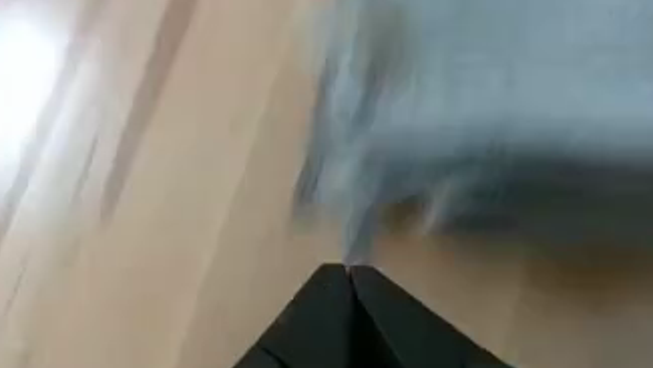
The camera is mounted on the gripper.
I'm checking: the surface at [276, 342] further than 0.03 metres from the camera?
Yes.

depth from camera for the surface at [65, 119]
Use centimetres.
23.0 centimetres, roughly.

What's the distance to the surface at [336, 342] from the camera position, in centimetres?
I'd say 7.5 centimetres.

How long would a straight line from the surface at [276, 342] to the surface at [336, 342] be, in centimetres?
Straight line: 0.7 centimetres.

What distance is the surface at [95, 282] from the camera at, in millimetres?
About 201 millimetres.

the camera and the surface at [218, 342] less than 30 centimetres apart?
Yes.

